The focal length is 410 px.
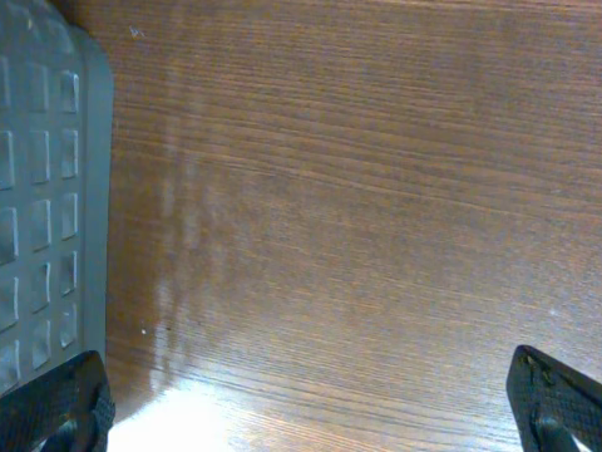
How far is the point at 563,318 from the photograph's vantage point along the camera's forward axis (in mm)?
233

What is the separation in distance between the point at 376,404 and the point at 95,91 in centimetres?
27.3

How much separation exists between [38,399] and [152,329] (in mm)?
244

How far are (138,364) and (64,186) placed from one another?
0.15m

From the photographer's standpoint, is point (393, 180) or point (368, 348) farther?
point (368, 348)

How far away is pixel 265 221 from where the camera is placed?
267 mm

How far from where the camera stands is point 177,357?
0.31 metres

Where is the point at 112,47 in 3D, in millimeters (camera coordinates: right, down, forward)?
(-123, -117, 268)

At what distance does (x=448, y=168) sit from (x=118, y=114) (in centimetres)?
21.7

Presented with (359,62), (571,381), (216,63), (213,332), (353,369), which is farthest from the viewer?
(213,332)

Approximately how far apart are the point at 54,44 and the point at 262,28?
112 millimetres

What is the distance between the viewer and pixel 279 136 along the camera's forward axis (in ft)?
0.83

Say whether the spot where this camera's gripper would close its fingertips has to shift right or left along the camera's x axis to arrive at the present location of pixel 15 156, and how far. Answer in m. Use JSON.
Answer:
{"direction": "left", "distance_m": 0.138}

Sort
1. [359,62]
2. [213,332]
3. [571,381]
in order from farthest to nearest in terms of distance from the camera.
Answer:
[213,332], [359,62], [571,381]

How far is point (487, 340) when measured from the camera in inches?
9.72

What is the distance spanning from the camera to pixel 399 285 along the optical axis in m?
0.25

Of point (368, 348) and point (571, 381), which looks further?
point (368, 348)

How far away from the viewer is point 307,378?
0.28 metres

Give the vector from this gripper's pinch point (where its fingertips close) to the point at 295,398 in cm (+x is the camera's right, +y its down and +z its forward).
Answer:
(-0.5, 8.9, 19.5)

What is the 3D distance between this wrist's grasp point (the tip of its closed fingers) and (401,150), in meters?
0.17

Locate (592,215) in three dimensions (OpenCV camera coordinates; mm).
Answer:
(160, -6, 218)

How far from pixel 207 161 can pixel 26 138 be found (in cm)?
9.9

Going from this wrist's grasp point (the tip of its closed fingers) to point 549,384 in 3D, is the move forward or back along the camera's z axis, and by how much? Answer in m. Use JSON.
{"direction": "back", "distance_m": 0.019}

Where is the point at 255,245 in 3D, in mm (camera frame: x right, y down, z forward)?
(-30, 13, 272)

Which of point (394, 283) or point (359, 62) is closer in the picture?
point (359, 62)

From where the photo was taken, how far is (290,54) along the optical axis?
241 millimetres

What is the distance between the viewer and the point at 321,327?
27.3 centimetres
